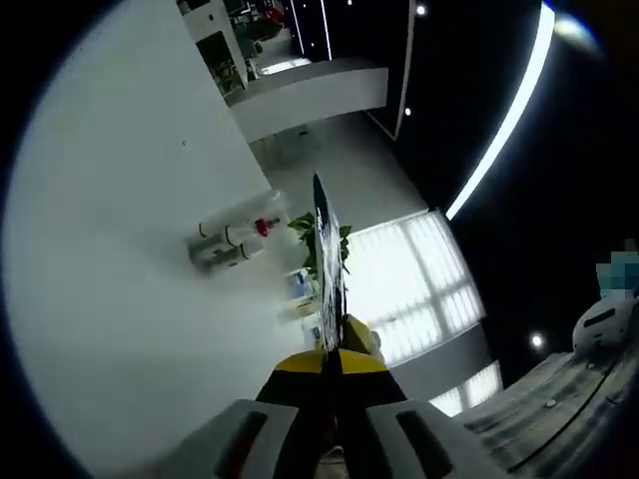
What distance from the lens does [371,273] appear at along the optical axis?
249.8 centimetres

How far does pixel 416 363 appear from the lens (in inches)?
82.72

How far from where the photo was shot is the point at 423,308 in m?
2.299

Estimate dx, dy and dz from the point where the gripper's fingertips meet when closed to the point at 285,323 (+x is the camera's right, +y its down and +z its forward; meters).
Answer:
(-0.144, 0.187, 0.544)

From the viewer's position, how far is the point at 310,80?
1.887 meters

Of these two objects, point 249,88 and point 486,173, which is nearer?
point 486,173

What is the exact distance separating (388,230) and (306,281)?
192.3cm

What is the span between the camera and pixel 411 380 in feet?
6.692

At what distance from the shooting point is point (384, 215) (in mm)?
2674

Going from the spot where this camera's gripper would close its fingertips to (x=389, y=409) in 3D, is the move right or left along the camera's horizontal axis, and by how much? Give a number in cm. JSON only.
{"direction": "right", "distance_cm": 2.3}

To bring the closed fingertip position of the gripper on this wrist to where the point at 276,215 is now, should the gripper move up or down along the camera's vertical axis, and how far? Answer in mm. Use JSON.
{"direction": "up", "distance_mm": 114}

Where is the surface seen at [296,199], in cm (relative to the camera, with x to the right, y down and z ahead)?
(-45.1, -73.7, 281.7)

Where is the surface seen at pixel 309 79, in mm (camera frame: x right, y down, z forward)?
(-235, -2061, 1870)

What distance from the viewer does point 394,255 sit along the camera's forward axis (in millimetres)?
2539

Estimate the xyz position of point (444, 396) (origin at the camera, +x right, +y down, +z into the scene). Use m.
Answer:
(1.470, 1.824, 1.906)

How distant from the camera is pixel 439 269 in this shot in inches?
95.19

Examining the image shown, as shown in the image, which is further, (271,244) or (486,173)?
(486,173)

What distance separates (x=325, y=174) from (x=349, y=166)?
38.2 cm

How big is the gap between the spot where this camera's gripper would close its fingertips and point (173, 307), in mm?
221

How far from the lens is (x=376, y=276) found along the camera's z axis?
8.144ft

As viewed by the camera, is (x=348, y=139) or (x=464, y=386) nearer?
(x=464, y=386)

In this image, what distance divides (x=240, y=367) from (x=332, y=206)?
2585 mm

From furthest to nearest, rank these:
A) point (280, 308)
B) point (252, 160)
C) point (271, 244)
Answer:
point (252, 160) > point (271, 244) > point (280, 308)

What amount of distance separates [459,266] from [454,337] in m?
0.922

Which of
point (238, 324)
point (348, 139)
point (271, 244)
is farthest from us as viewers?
point (348, 139)

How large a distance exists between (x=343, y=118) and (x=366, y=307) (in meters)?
3.231

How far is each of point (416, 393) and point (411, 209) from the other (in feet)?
7.899
